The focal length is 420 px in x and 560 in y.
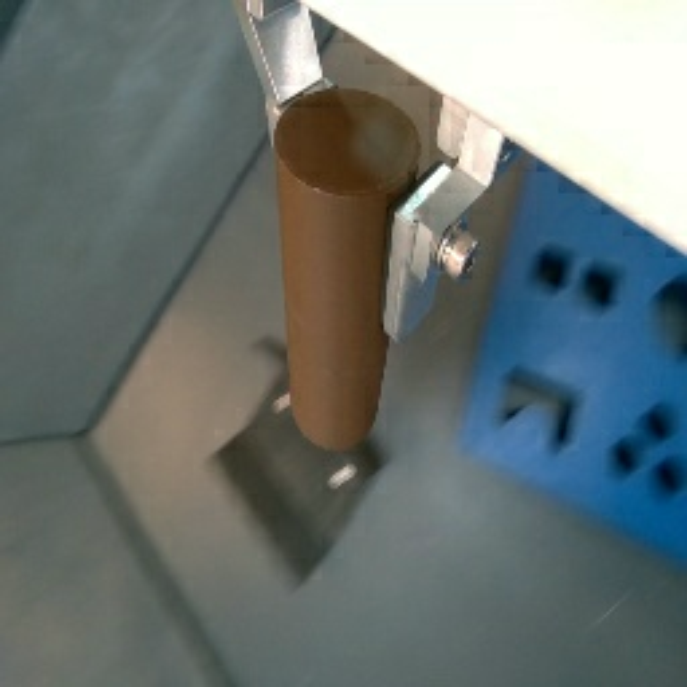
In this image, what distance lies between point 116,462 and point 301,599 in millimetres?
235

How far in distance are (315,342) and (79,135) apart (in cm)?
36.6

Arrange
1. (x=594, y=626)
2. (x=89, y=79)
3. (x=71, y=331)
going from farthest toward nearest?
(x=71, y=331) > (x=89, y=79) > (x=594, y=626)

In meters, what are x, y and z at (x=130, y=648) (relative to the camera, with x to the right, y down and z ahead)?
(-0.191, 0.212, 0.384)

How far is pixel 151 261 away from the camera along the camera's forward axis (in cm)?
43.8

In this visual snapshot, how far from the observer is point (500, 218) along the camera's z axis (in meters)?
0.369

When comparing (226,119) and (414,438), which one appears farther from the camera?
(226,119)

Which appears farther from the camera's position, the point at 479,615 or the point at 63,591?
the point at 63,591

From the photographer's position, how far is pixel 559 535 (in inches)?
13.11

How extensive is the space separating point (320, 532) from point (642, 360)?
272 millimetres

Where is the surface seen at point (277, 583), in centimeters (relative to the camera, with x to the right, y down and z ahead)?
(-5.5, 17.0, 39.4)

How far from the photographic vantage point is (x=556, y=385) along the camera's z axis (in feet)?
0.984

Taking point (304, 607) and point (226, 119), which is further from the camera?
point (226, 119)

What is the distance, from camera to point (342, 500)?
1.237 ft

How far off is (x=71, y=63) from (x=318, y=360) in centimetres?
37.3

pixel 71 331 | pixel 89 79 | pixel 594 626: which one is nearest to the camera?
pixel 594 626

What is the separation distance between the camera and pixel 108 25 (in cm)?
37.1

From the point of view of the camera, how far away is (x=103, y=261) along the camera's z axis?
0.423 metres

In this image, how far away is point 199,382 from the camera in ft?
1.434

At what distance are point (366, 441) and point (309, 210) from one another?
26.9 centimetres

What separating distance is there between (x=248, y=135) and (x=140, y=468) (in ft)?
0.947

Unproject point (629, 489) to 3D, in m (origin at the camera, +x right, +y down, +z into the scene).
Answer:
(0.199, 0.074, 0.280)

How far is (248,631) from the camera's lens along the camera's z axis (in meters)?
0.398
